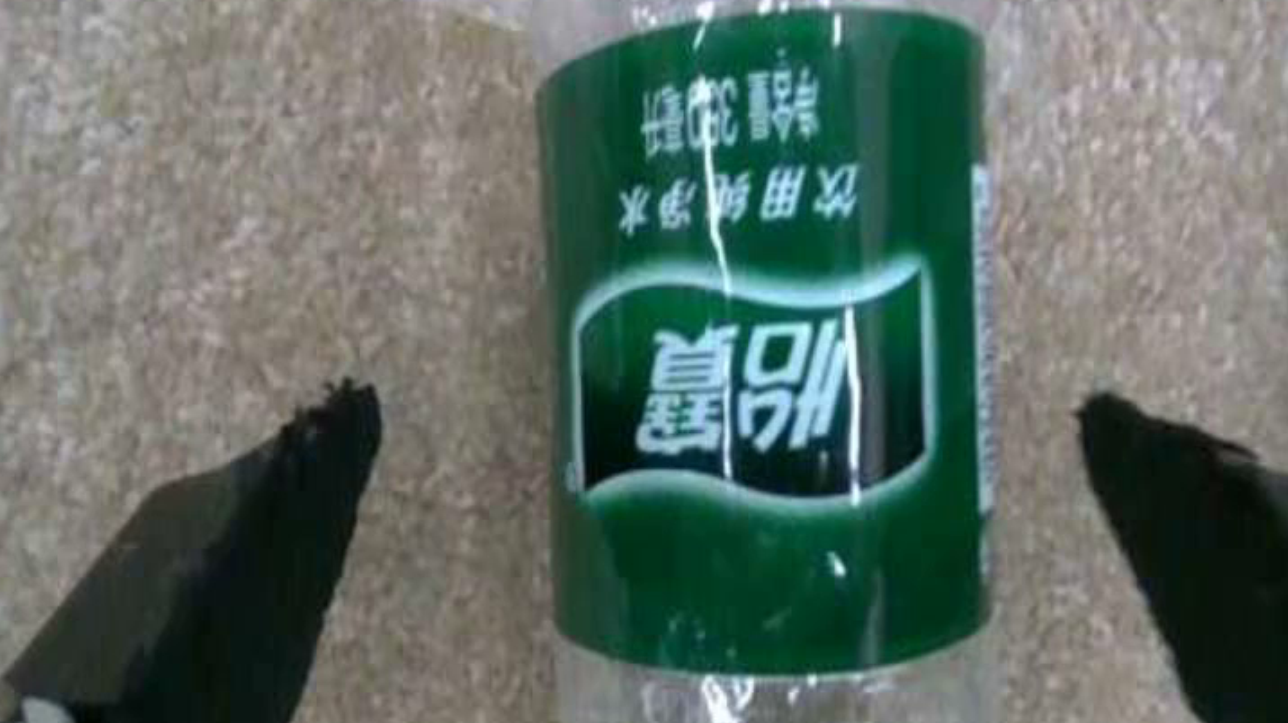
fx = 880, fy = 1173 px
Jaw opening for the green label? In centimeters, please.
That'd be about 5.2 cm.
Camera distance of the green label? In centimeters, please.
Approximately 9.6 cm.
